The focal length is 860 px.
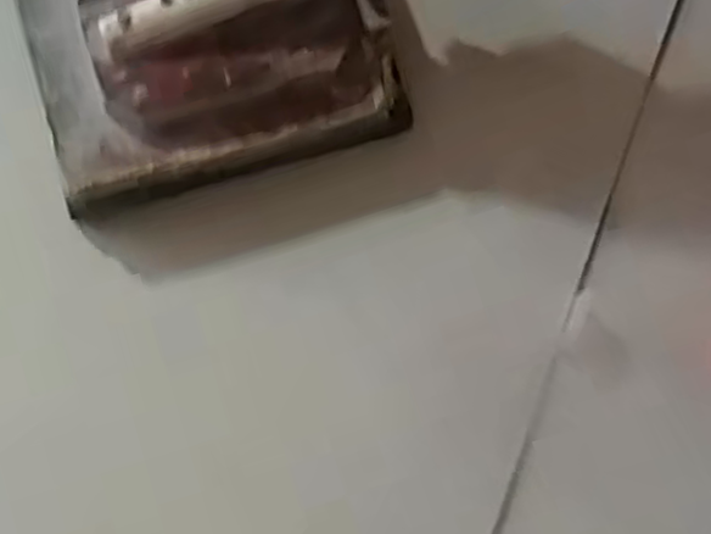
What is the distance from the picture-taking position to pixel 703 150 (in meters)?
0.596

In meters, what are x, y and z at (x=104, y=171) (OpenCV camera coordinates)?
(-0.150, -0.057, 0.498)

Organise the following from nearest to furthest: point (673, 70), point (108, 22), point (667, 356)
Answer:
point (108, 22)
point (667, 356)
point (673, 70)

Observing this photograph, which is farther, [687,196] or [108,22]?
[687,196]

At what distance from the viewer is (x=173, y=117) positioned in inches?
19.72

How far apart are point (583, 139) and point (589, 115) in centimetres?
1.7

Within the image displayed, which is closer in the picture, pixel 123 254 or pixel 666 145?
pixel 123 254

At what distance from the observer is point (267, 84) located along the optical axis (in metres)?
0.513

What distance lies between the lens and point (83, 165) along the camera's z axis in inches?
19.58

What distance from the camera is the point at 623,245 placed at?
1.872 ft

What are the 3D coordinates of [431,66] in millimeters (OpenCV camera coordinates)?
(45, -126, 566)

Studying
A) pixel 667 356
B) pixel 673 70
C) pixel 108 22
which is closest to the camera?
pixel 108 22

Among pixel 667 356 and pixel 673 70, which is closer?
pixel 667 356

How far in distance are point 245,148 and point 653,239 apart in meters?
0.260

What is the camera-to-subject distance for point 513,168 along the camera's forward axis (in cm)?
58.0

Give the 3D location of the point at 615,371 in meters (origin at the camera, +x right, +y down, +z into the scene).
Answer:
(0.151, 0.063, 0.545)

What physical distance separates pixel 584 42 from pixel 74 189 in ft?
1.162

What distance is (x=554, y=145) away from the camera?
1.931 ft

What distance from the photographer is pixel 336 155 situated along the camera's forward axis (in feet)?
1.834

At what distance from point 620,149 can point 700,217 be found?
0.065m

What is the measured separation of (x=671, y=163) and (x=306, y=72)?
0.246 metres

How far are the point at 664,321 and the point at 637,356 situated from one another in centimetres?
2.7

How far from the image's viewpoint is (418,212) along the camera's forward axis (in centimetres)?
57.0
